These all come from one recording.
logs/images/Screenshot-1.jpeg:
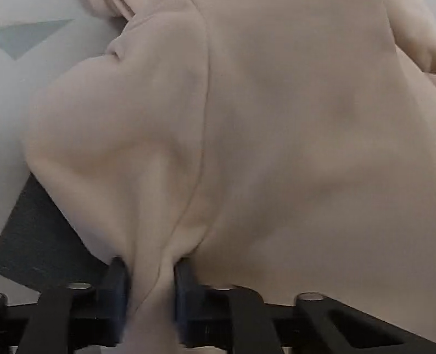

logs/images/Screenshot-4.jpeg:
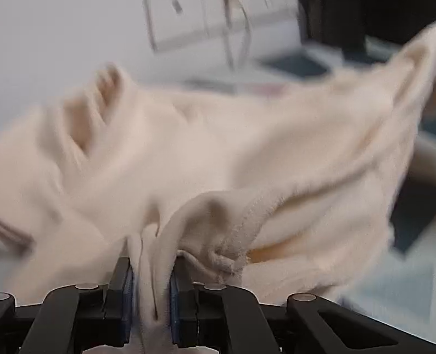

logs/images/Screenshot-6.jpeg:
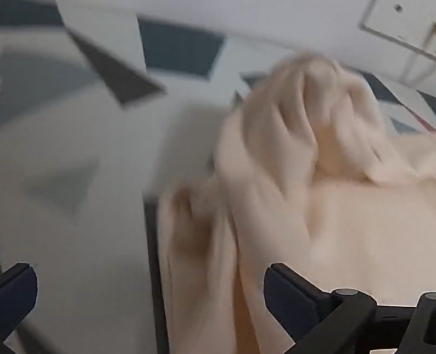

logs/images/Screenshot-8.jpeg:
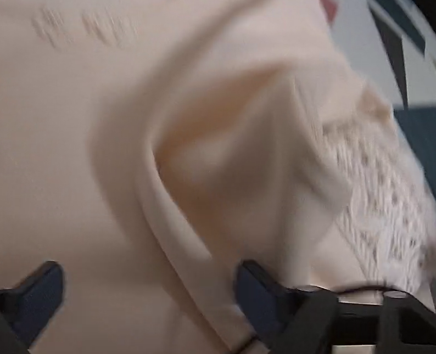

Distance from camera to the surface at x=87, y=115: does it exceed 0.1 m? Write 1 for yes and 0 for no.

1

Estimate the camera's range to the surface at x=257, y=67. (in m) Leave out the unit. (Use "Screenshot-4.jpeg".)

0.603

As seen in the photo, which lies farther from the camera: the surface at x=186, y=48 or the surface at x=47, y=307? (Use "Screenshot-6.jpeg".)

surface at x=186, y=48

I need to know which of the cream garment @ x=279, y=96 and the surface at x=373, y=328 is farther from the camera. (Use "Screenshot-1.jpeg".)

cream garment @ x=279, y=96

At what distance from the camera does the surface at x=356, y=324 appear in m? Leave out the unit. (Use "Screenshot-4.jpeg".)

0.085

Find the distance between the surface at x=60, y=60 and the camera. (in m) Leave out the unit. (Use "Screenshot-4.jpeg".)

0.453

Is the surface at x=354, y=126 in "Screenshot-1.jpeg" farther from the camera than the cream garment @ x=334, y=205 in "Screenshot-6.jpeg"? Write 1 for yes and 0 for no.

0

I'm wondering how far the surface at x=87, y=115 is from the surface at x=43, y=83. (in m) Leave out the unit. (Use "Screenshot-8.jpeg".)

0.030

